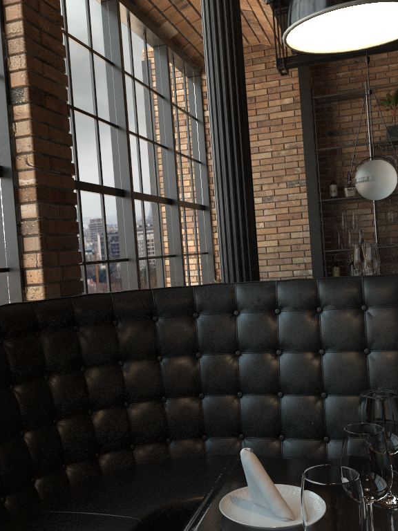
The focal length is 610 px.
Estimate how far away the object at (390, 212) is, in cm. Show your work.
Edge pixels: (389, 198), (391, 222)
Real size ≈ 25.5 cm
Size in the image = sqrt((391 - 389)^2 + (222 - 198)^2) = 24 px
Distance = focal length * real size / size in the image = 610 * 25.5 / 24 = 648.1 cm
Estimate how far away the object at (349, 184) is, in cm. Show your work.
Edge pixels: (348, 172), (352, 197)
Real size ≈ 27.8 cm
Size in the image = sqrt((352 - 348)^2 + (197 - 172)^2) = 25 px
Distance = focal length * real size / size in the image = 610 * 27.8 / 25 = 678.3 cm
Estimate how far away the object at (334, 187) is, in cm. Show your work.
Edge pixels: (332, 174), (333, 198)
Real size ≈ 27.8 cm
Size in the image = sqrt((333 - 332)^2 + (198 - 174)^2) = 24 px
Distance = focal length * real size / size in the image = 610 * 27.8 / 24 = 706.6 cm
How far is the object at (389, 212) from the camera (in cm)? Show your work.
Edge pixels: (388, 199), (390, 222)
Real size ≈ 25.1 cm
Size in the image = sqrt((390 - 388)^2 + (222 - 199)^2) = 23 px
Distance = focal length * real size / size in the image = 610 * 25.1 / 23 = 665.7 cm
